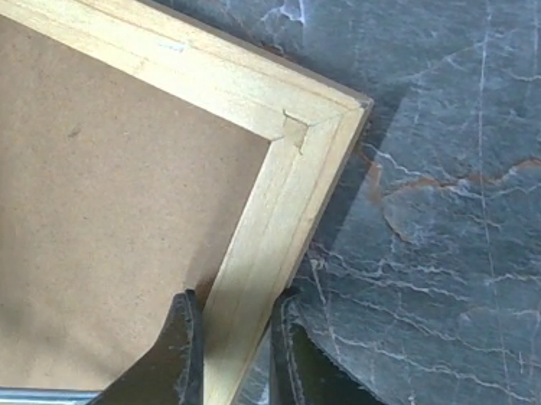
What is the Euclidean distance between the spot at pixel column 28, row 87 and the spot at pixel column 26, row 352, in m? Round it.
0.07
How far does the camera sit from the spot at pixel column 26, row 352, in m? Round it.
0.17
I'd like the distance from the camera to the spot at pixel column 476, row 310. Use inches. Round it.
6
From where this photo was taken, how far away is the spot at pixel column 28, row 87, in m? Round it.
0.15
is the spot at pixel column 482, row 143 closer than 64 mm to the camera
no
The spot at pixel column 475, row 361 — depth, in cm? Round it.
15
